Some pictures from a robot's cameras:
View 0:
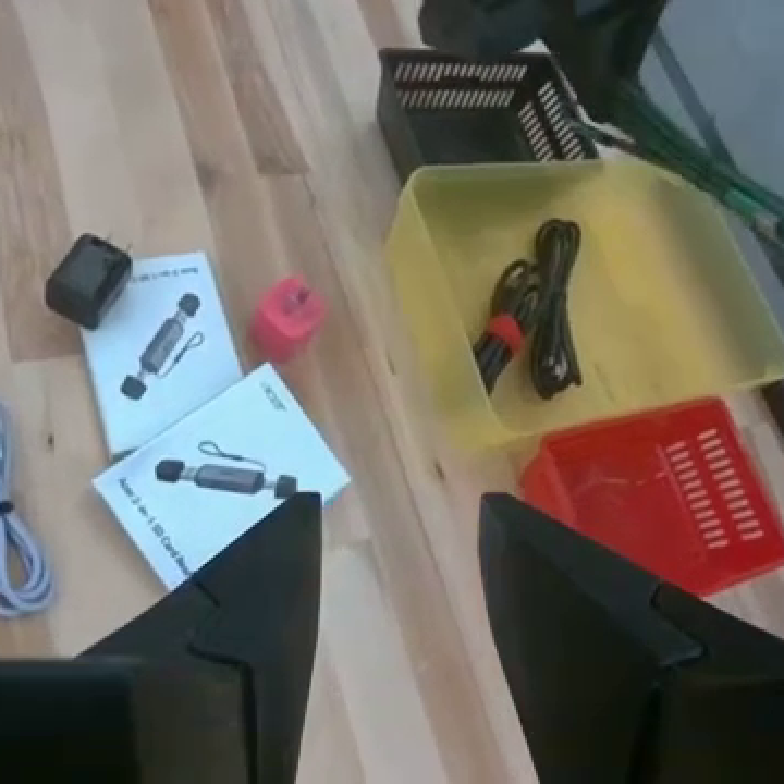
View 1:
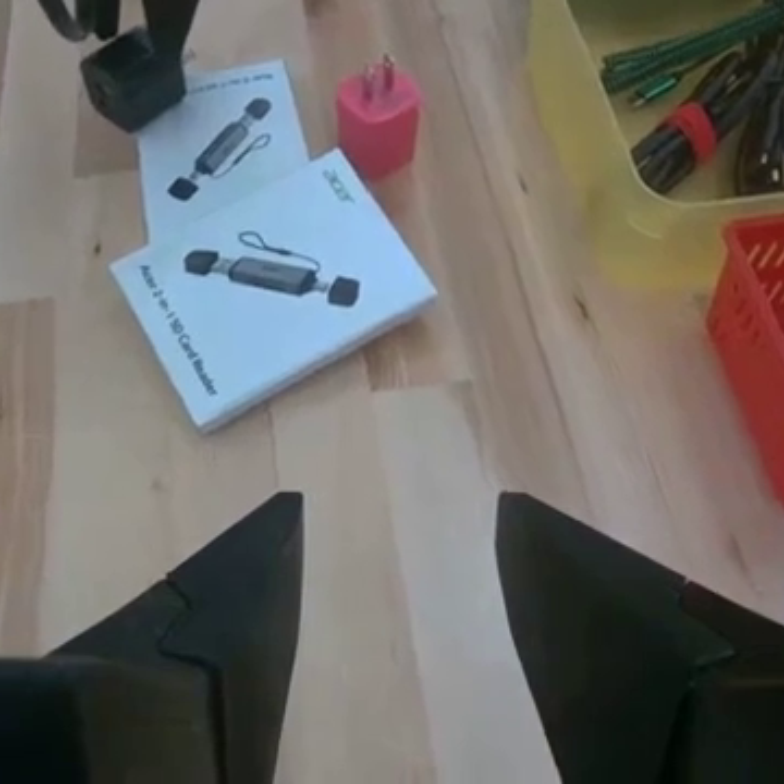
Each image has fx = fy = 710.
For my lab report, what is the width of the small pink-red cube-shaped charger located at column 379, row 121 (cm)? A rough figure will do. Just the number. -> 4
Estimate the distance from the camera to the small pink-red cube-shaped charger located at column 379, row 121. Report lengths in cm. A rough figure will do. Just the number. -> 33
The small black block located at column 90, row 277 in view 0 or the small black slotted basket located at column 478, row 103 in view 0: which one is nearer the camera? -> small black block
